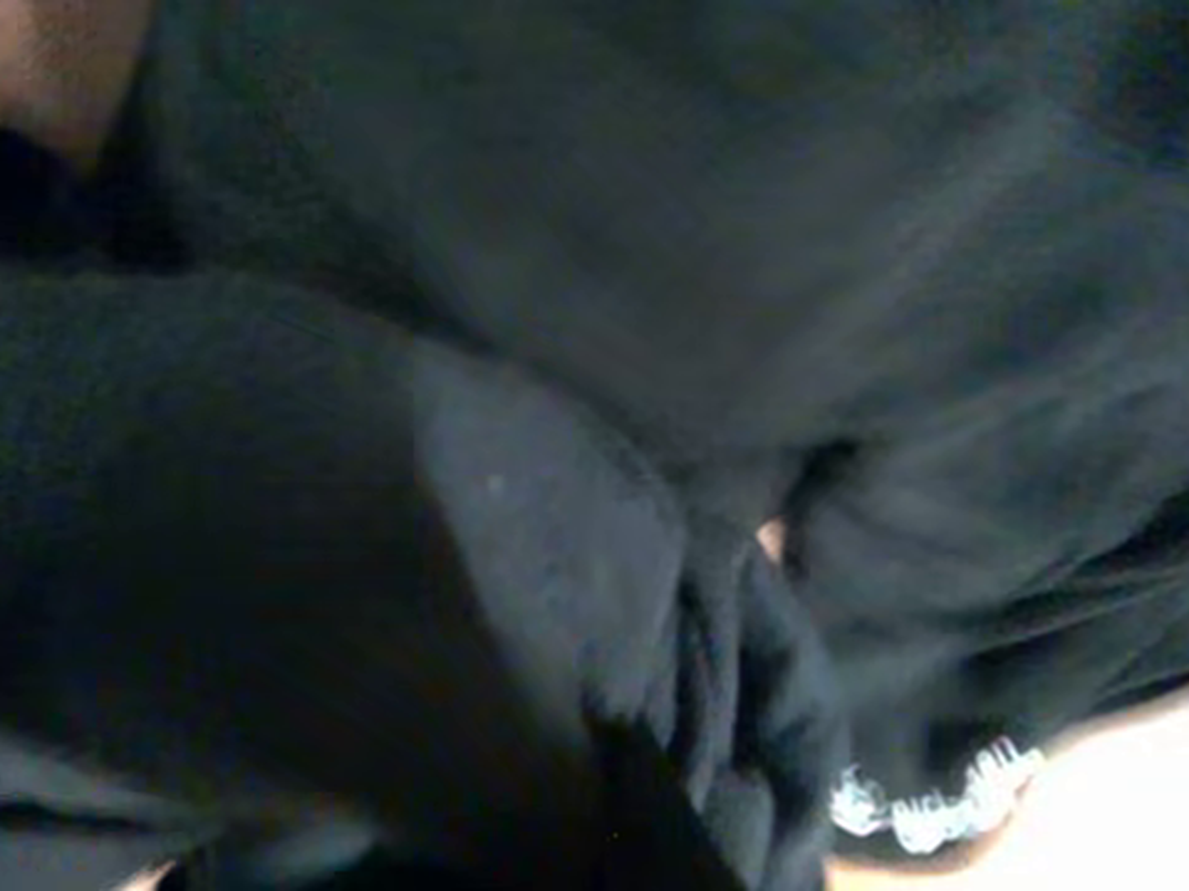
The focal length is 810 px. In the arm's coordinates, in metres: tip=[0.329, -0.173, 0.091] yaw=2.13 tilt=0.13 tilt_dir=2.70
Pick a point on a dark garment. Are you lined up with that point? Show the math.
Dark garment: at (518, 293)
Spot straight below the gripper: (525, 466)
Offset right in the picture ≈ -0.001 m
Offset up in the picture ≈ 0.037 m
Picture right, in the arm's axes = (cos(yaw), sin(yaw)) = (cos(2.13), sin(2.13)) = (-0.531, 0.848)
Picture up, in the arm's axes = (-sin(yaw), cos(yaw)) = (-0.848, -0.531)
Move = offset right × picture right + offset up × picture up = -0.001 × (-0.531, 0.848) + 0.037 × (-0.848, -0.531) = (-0.031, -0.020) m
Target = tip + move = (0.329, -0.173) + (-0.031, -0.020) = (0.298, -0.193) m
Distance to move = √((-0.031)² + (-0.020)²) = 0.037 m
Lined up (within 0.02 m)? 0.037 ≥ 0.02, so no
